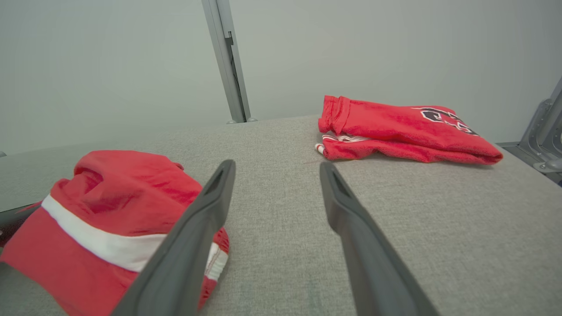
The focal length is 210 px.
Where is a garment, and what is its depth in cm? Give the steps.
Location: (422, 134)
Opposite edges: (318, 127), (481, 137)
Apparent size = √((481 − 318)² + (137 − 127)²) = 163 px
True size ≈ 19.8 cm
Depth = focal length × true size / apparent size = 210 × 19.8 / 163 = 25.5 cm
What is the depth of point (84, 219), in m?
0.166
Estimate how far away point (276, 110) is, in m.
0.696
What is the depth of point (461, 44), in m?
0.575
